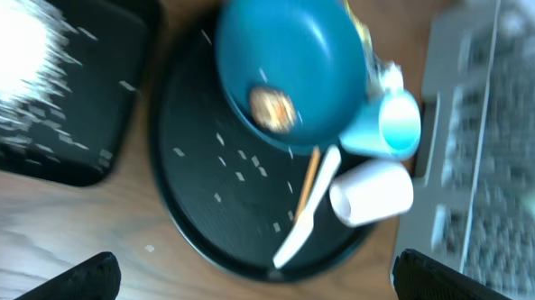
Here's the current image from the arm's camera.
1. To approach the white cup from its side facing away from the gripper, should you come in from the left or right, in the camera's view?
right
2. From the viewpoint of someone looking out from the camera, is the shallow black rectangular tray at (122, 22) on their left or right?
left
